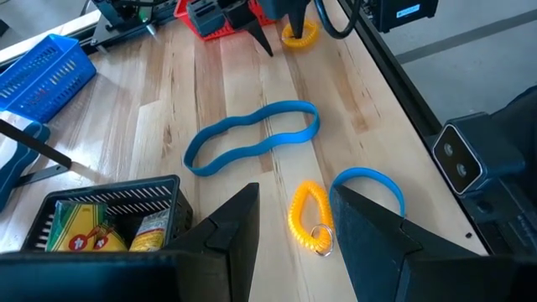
Q1. In a horizontally flipped print of this photo, which half, right or left, should you tell a friend to check for the part of the black basket seen at column 137, row 198?
A1. right

Q2. Viewed in portrait after an anticlockwise quarter-turn, does the yellow packet seen at column 79, row 216 lie toward the bottom or top?
A2. bottom

